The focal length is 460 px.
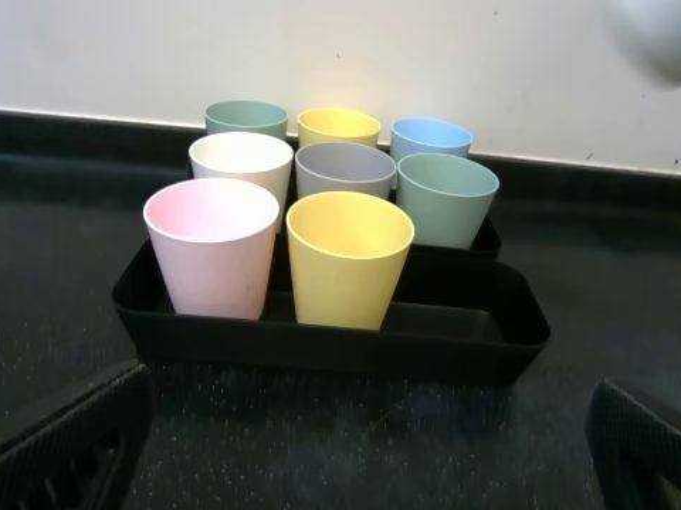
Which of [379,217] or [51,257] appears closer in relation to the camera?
[379,217]

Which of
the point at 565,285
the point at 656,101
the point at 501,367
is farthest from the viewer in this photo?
the point at 656,101

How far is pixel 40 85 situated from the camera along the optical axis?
1.536ft

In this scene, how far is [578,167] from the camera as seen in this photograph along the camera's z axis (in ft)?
1.607

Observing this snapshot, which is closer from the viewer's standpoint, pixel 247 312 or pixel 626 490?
pixel 626 490

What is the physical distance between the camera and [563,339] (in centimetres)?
33.4

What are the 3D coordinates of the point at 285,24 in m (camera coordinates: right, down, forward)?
(-0.050, -0.214, 0.426)

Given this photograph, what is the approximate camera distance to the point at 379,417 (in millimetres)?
264

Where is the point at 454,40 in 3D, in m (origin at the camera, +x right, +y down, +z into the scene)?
(0.107, -0.200, 0.426)

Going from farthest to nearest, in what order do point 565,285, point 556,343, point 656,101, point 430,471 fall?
1. point 656,101
2. point 565,285
3. point 556,343
4. point 430,471

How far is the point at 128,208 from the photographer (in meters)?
0.433

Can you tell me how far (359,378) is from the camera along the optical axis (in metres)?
0.287

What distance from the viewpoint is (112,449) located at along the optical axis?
0.295 feet

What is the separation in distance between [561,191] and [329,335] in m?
0.362

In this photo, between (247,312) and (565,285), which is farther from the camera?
(565,285)

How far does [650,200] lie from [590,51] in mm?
185

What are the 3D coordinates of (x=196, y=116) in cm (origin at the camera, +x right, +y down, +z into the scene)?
(-15.1, -14.5, 48.5)

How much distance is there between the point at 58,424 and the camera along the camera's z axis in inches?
3.05

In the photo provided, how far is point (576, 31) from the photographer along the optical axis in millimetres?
424

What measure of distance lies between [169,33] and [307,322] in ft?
1.079

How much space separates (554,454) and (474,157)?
317mm

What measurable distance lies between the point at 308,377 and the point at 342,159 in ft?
0.599

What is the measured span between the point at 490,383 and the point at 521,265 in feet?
0.534
